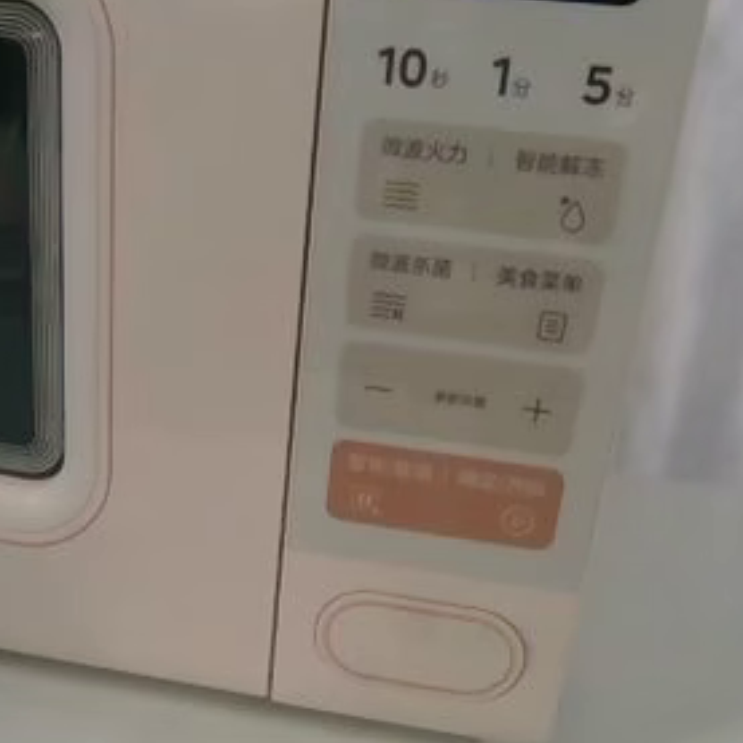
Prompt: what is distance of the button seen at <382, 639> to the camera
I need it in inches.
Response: 11.5

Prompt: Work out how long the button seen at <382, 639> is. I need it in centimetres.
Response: 5.6

